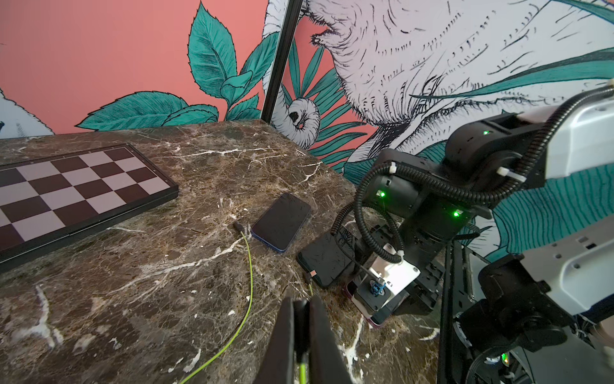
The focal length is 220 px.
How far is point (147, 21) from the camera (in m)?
0.45
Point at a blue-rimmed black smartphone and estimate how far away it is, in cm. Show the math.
Location: (276, 228)
Edge pixels: (266, 211), (297, 231)
Span in pixels = sqrt((297 - 266)**2 + (231 - 211)**2) = 37 px
Physical span ~ 7.1 cm
Distance from the camera = focal length * physical span / span in pixels = 220 * 7.1 / 37 = 42.2 cm
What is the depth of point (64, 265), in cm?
24.7
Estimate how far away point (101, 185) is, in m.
0.31
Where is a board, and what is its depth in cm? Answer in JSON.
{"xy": [69, 195], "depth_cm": 28.2}
